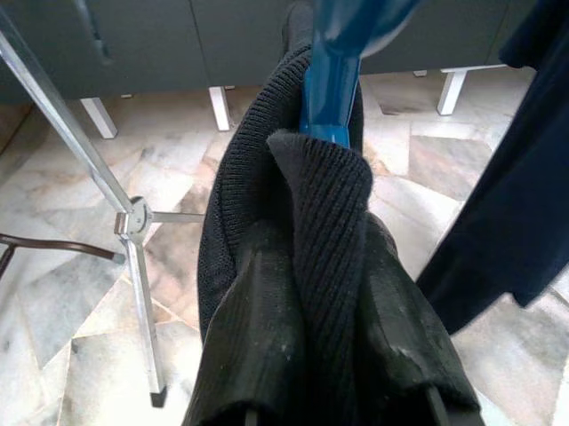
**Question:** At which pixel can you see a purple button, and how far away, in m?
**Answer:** No purple button in view, so I can't say.

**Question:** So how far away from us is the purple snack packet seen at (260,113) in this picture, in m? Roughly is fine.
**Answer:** I can't spot any purple snack packet.

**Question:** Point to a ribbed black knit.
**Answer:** (320,267)

